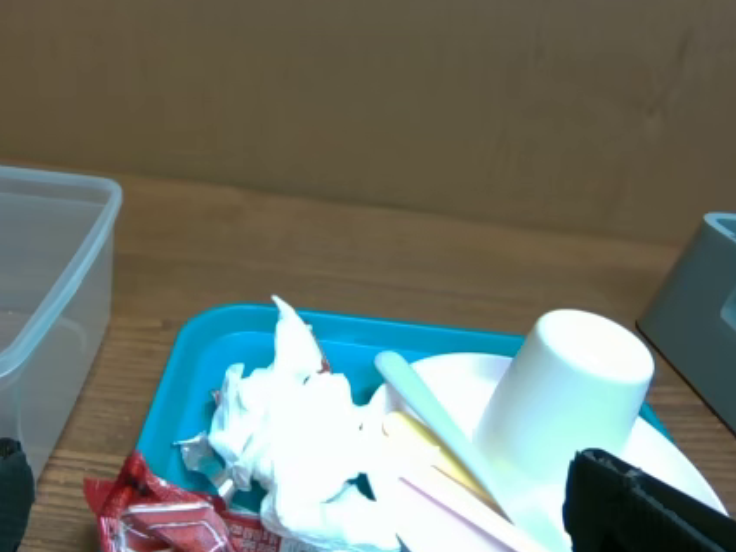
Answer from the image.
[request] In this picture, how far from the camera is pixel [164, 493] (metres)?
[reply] 0.221 metres.
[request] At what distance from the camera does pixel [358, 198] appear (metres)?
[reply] I'd say 0.628 metres.
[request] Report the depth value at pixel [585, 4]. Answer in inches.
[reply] I'd say 21.4 inches.
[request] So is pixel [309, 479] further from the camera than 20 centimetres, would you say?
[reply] yes
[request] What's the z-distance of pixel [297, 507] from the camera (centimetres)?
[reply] Approximately 23.0 centimetres.
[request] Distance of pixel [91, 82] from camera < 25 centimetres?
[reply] no
